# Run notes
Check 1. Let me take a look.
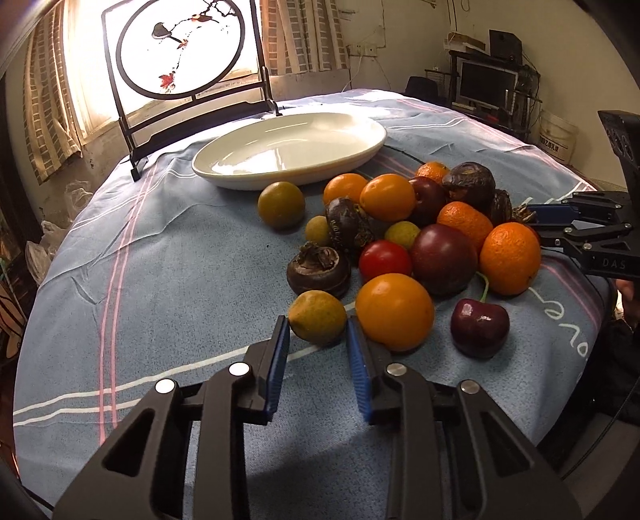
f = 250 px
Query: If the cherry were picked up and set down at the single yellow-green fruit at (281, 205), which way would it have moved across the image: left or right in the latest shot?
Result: left
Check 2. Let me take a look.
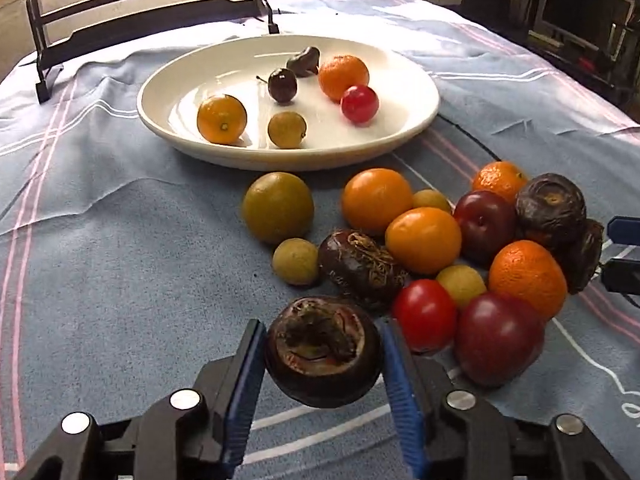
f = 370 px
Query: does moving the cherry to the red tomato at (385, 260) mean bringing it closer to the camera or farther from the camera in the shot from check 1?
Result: farther
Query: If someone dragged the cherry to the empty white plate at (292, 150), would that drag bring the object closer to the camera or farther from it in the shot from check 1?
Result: farther
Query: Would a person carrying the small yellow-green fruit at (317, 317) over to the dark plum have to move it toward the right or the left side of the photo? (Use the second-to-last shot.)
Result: right
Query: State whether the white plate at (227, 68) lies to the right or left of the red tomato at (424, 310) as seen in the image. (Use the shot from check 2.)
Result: left
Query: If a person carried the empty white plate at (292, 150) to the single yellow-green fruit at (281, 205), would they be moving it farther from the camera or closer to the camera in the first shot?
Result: closer
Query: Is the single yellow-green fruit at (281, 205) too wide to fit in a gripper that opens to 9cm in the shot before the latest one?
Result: no
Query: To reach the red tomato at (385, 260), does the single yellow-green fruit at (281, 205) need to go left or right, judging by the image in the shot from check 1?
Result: right
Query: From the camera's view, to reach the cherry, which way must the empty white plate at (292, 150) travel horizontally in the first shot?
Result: right
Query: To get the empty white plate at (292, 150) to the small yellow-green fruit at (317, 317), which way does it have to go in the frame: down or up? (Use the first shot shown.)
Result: down
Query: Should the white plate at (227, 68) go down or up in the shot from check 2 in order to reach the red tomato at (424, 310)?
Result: down
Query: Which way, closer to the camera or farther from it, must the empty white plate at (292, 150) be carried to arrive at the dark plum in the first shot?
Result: closer
